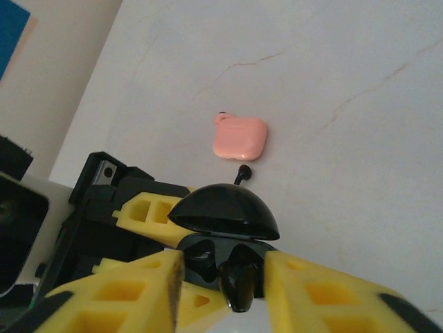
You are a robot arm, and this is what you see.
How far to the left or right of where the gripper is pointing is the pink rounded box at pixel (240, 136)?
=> Right by 1.7 centimetres
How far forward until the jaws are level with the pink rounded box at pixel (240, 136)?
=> Roughly 19.0 centimetres
